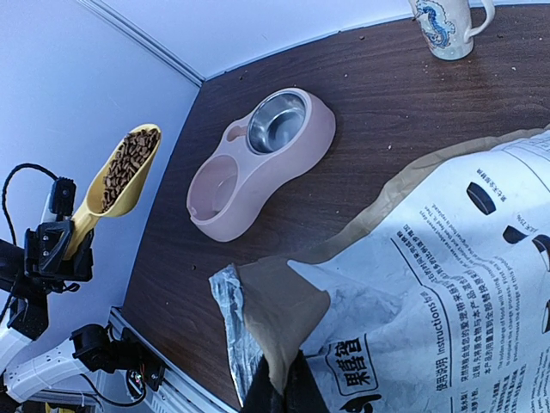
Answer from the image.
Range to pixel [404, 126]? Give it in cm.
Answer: 36.5
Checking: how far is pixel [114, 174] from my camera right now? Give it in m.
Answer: 0.263
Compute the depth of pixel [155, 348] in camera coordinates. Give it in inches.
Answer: 20.1
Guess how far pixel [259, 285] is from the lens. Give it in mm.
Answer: 116
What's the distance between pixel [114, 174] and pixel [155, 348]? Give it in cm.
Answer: 41.7
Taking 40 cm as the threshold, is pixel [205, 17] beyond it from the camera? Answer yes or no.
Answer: yes
